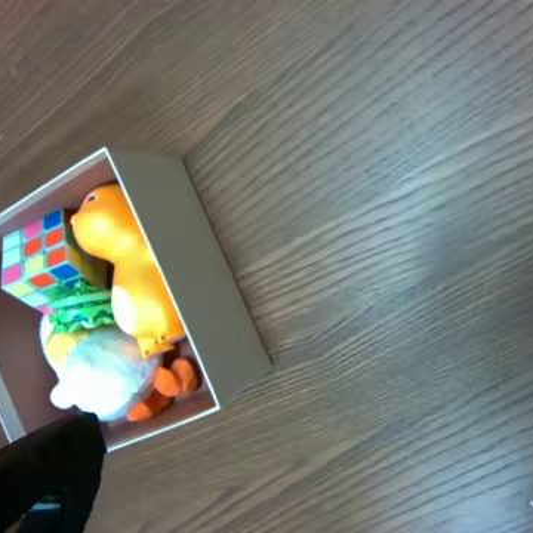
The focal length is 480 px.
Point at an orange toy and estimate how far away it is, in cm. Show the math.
Location: (108, 234)
Edges: (89, 194), (163, 351)
Apparent span = √((163 - 89)² + (351 - 194)²) = 174 px
True span ≈ 13.2 cm
Distance = focal length · true span / apparent span = 480 · 13.2 / 174 = 36.4 cm
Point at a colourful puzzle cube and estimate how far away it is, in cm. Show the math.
Location: (46, 264)
Edges: (1, 287), (78, 248)
Apparent span = √((78 - 1)² + (287 - 248)²) = 86 px
True span ≈ 6.4 cm
Distance = focal length · true span / apparent span = 480 · 6.4 / 86 = 35.7 cm
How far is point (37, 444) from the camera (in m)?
0.08
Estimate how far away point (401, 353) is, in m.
0.37
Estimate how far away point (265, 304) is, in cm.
39.9
